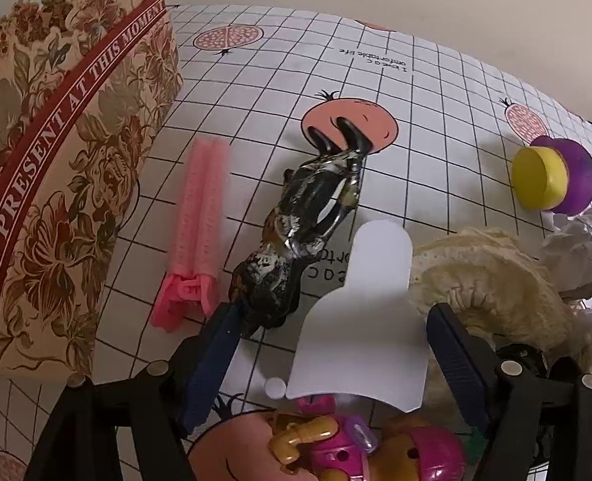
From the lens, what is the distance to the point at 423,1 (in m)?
0.274

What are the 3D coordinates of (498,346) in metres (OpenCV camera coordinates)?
(0.097, 0.054, 0.118)

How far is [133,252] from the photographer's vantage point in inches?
6.05

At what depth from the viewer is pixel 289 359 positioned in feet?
0.440

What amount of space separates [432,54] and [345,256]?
0.873ft

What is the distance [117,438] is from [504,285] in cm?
20.0

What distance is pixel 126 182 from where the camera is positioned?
6.33 inches

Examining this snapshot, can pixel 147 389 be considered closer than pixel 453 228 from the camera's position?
Yes

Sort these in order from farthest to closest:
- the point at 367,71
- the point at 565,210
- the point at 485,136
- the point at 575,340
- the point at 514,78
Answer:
the point at 514,78, the point at 367,71, the point at 485,136, the point at 565,210, the point at 575,340

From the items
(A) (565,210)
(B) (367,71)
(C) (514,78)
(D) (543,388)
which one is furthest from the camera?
(C) (514,78)

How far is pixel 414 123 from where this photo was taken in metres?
0.208

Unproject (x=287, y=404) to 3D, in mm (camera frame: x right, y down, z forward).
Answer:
(-5, 75, 125)

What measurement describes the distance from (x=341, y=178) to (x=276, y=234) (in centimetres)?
4.0

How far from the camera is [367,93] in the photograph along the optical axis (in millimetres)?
219

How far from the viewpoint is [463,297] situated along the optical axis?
0.413 ft

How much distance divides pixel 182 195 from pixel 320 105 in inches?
4.98

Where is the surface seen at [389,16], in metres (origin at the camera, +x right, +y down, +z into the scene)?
(0.116, -0.300, 0.310)

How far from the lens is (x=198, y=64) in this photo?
232 millimetres

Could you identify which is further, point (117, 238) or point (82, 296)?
point (117, 238)

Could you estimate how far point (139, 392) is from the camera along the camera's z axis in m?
0.068

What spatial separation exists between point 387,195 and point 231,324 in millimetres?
121

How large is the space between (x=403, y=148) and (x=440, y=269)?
0.104 metres

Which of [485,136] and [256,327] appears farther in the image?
[485,136]
